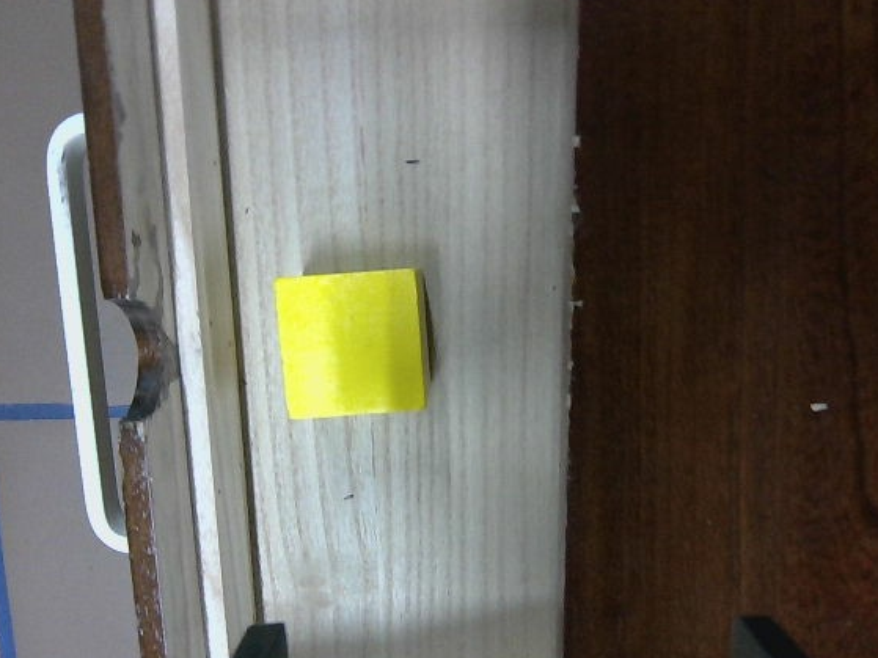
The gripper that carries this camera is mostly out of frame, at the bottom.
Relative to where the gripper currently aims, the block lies 0.046 m left and 0.063 m up.
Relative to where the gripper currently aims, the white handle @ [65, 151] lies 0.149 m left and 0.125 m up.
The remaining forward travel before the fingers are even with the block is 0.098 m.
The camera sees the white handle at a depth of 0.258 m.
